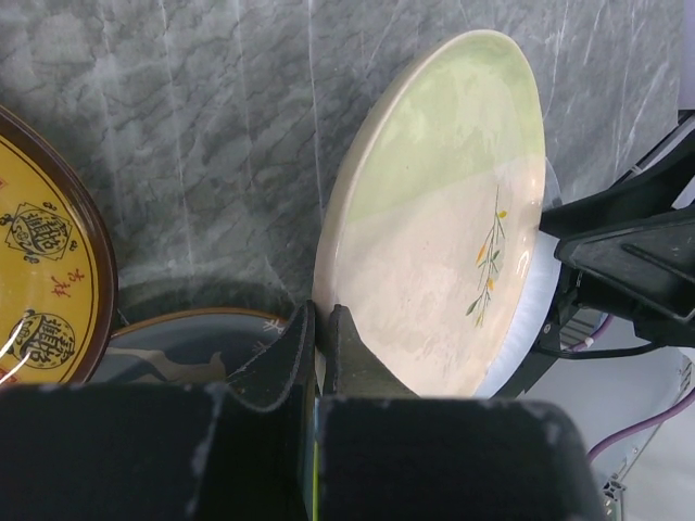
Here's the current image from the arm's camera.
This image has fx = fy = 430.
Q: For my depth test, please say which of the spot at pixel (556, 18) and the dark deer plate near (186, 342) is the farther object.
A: spot at pixel (556, 18)
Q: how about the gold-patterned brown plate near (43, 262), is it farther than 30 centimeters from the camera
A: No
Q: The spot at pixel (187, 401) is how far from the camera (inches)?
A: 1.3
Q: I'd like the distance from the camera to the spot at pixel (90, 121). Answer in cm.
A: 17.9
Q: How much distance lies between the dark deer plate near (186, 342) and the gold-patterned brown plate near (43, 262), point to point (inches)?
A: 2.9
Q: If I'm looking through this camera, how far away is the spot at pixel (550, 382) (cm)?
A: 48.4
